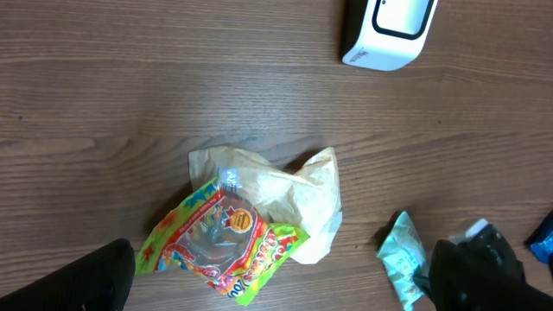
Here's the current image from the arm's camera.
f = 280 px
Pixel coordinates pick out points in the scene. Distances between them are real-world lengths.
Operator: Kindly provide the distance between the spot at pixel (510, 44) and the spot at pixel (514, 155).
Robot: Approximately 18.6 centimetres.
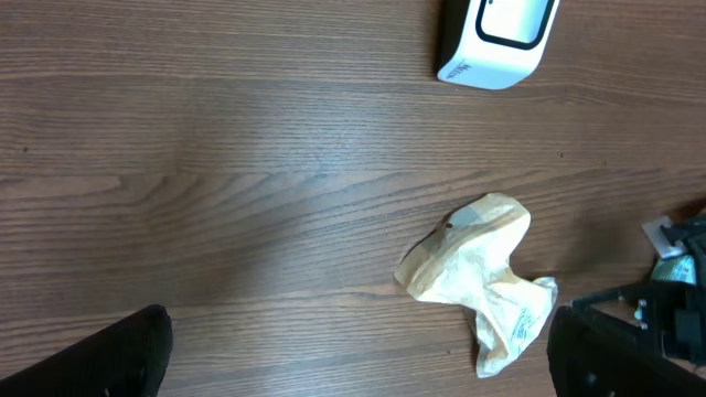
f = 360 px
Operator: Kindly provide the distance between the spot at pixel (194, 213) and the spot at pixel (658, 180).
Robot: Approximately 56.6 centimetres.
